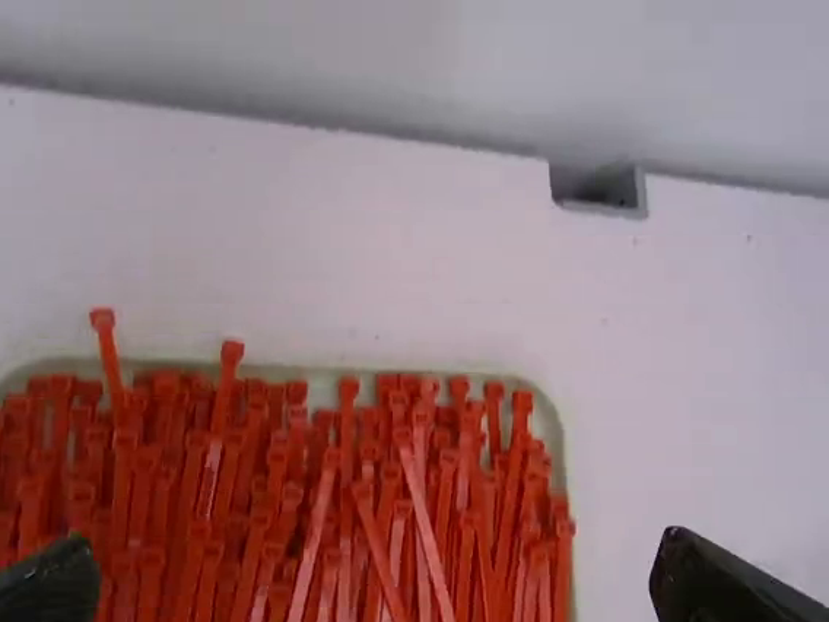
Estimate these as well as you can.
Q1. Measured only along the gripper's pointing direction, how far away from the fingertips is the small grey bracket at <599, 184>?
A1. Approx. 317 millimeters

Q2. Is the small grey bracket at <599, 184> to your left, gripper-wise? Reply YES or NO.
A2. NO

